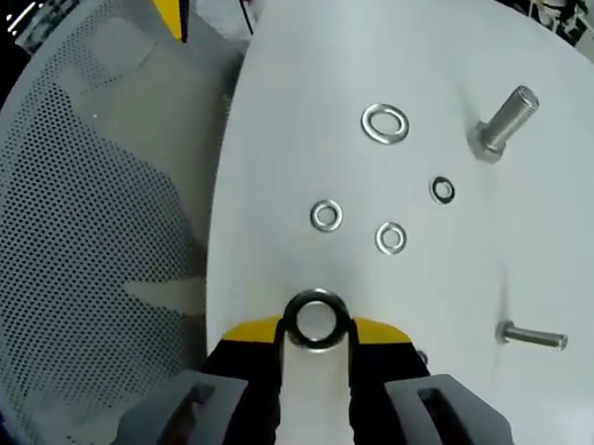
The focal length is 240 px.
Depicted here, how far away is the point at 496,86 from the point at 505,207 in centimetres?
13.9

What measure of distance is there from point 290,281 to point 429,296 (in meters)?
0.09

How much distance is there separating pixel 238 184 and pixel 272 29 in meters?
0.19

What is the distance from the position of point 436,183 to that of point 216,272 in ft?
0.51

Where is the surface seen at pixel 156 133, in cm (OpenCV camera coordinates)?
(-10.3, -6.4, 14.7)

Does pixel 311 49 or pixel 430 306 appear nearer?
pixel 430 306

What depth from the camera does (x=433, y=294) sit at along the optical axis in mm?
126

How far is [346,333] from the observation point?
0.406 feet

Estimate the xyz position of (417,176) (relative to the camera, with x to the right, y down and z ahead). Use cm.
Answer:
(7.9, -3.0, 14.5)

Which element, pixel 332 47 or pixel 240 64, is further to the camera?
pixel 240 64

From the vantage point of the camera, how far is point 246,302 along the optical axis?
0.14m

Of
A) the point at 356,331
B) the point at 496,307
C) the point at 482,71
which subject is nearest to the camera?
the point at 356,331

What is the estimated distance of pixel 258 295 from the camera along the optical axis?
142 mm

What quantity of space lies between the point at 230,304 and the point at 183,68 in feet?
0.62

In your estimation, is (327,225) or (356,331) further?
(327,225)

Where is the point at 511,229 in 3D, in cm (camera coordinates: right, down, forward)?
(15.4, 0.7, 12.5)

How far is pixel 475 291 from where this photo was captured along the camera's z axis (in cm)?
12.1

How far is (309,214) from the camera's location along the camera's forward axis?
0.15 meters

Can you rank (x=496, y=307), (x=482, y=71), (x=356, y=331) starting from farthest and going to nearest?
(x=482, y=71) → (x=496, y=307) → (x=356, y=331)

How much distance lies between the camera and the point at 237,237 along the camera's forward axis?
152 millimetres

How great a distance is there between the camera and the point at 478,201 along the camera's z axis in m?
0.13

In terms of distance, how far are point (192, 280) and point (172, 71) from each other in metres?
0.17

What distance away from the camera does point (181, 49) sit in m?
0.15
